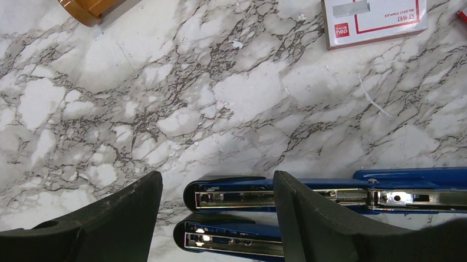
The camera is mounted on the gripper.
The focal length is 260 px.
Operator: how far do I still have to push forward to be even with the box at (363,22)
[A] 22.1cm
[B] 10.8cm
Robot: B
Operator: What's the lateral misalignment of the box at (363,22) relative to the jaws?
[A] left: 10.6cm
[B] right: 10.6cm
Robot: B
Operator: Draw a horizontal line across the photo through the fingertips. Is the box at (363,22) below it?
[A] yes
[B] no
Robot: B
